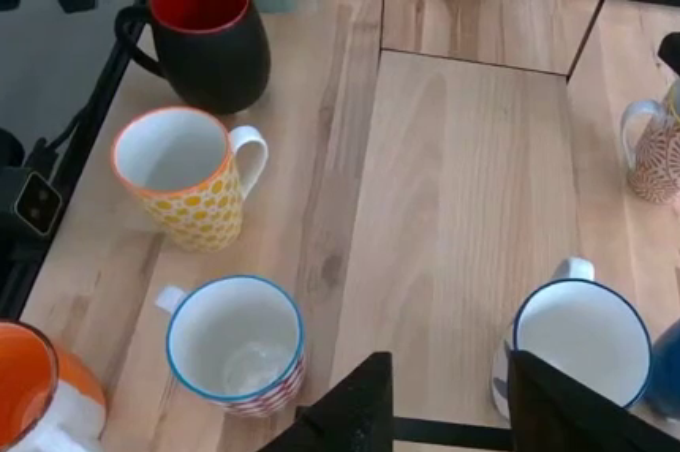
How far to go forward till I'm level with the orange-rimmed mug at (174, 144), in m?
0.329 meters
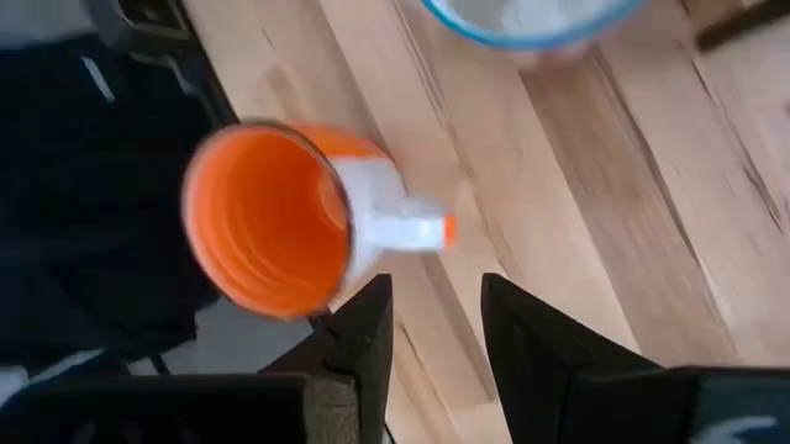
How far to go forward till I'm level with the orange-rimmed mug at (298, 205), in m?
0.129 meters
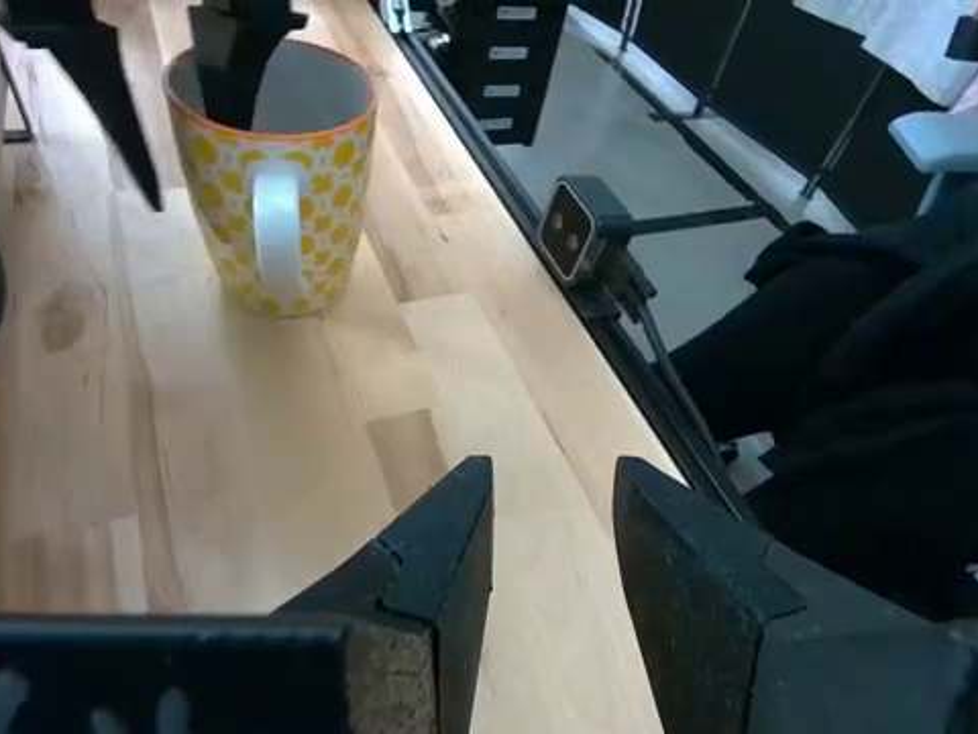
How far to go forward till I'm level with the orange-rimmed mug at (278, 176), in m?
0.167 meters
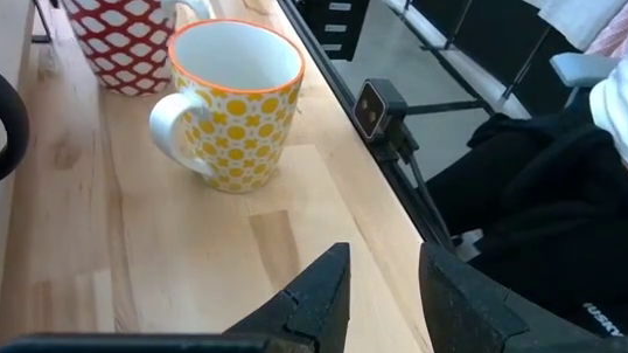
How far to go forward till I'm level with the orange-rimmed mug at (239, 67), in m?
0.198 meters
